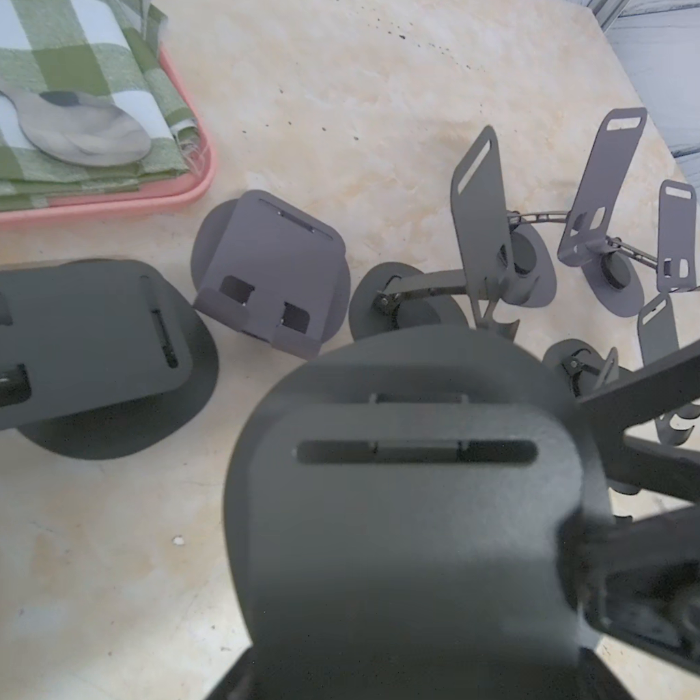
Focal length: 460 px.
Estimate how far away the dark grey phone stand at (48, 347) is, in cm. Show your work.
Physical size ~ 6.6 cm
Endpoints: (46, 448), (50, 265)
Size in pixels = sqrt((50 - 46)**2 + (448 - 265)**2) = 183 px
Distance = focal length * physical size / size in pixels = 460 * 6.6 / 183 = 16.6 cm
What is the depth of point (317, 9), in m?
0.339
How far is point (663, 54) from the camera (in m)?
0.595
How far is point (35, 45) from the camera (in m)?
0.208
